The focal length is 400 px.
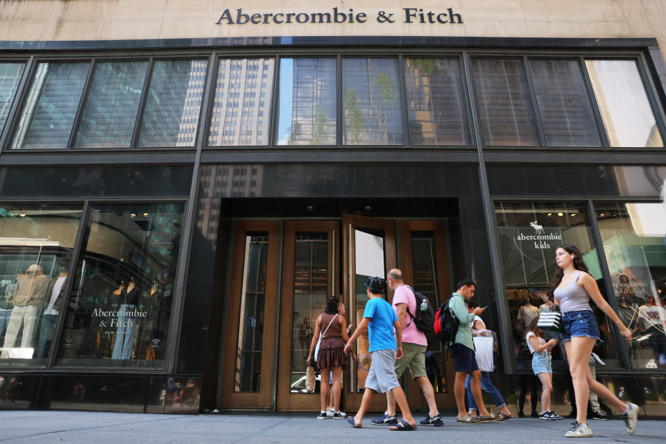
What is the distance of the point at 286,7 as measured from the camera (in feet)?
30.1

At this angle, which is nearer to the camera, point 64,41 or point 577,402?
point 577,402

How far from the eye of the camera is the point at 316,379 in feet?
24.2

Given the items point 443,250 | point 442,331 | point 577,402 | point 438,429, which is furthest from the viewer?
point 443,250

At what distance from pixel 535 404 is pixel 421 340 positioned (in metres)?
2.82

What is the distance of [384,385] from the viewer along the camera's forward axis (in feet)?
14.4

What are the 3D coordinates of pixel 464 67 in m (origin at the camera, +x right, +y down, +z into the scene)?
(2.85, -3.34, 8.64)

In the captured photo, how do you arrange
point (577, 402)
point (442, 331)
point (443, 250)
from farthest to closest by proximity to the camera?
point (443, 250) > point (442, 331) > point (577, 402)

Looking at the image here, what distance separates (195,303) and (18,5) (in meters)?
8.57

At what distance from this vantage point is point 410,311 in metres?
5.04

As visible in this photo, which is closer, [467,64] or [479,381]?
[479,381]

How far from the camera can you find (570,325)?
3.87 meters

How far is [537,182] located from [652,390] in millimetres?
3905

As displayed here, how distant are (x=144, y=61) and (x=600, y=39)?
1009cm

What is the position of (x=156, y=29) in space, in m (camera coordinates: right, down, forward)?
(-3.99, -4.35, 9.02)

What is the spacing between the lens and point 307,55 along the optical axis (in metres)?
8.84

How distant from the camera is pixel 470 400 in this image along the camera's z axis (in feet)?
17.9

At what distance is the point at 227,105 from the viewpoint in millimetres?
8414

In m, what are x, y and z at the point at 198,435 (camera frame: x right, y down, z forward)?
(-1.16, 1.85, 3.46)

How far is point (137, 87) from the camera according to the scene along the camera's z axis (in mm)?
8625

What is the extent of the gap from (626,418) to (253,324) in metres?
5.84

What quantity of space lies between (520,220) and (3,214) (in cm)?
999

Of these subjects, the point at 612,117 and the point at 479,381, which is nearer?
the point at 479,381
